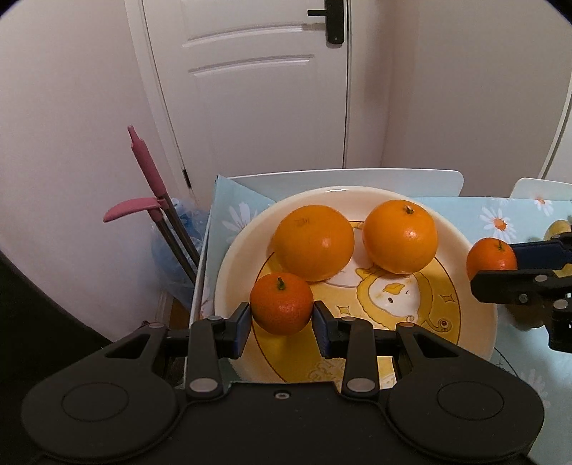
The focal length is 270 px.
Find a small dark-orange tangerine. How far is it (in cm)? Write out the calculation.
Position in the image: (281, 304)
Edges: (249, 304), (313, 304)
Apparent size = 313 - 249 = 64 px
Real size ~ 3.6 cm
Distance from the camera = focal length * real size / apparent size = 270 * 3.6 / 64 = 15.2 cm
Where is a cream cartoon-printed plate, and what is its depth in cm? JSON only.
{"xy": [476, 308], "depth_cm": 15.7}
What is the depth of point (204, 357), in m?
0.075
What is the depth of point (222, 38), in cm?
76.8
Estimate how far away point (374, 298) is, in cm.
19.4
